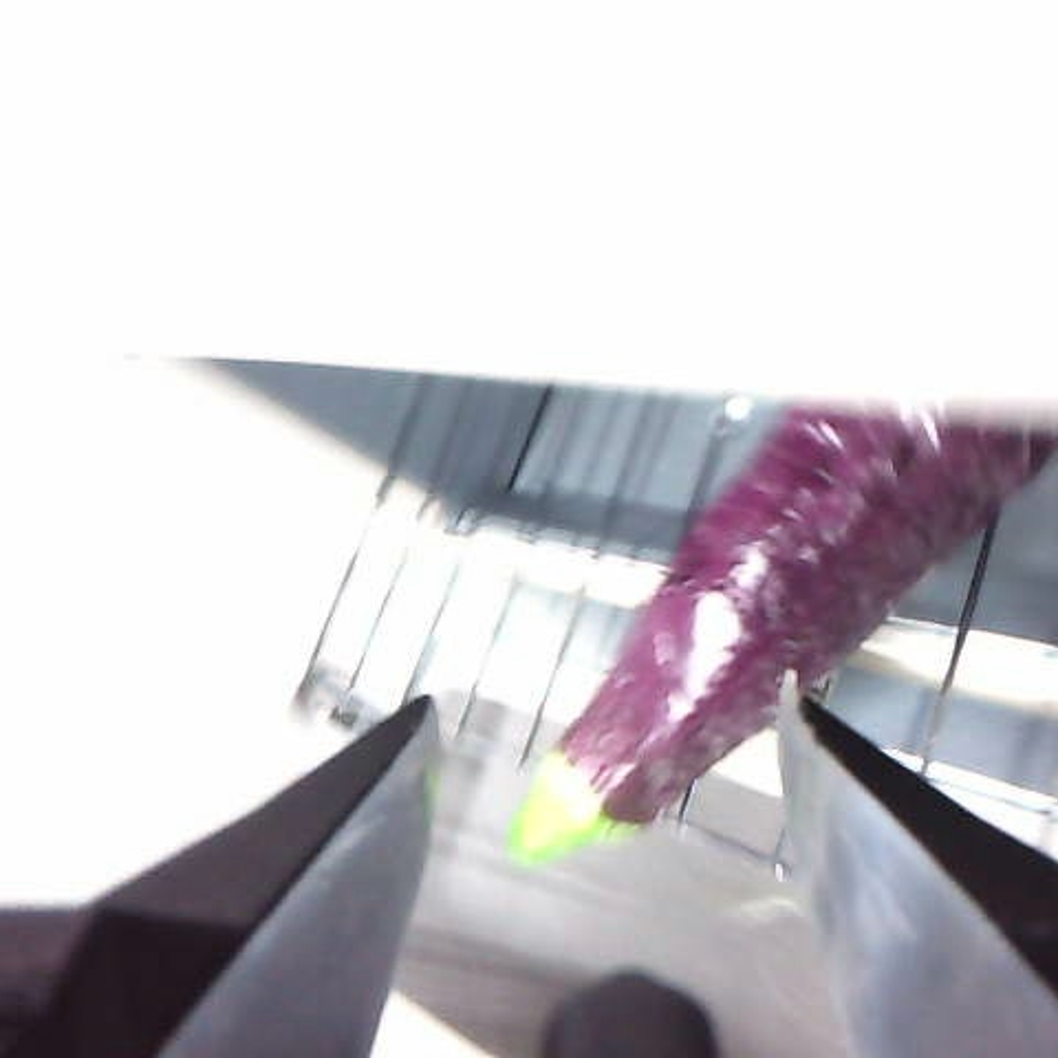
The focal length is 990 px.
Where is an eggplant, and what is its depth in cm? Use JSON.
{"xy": [796, 583], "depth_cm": 17.6}
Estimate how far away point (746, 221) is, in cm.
7.9
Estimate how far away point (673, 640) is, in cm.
18.3
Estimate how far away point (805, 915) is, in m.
0.103
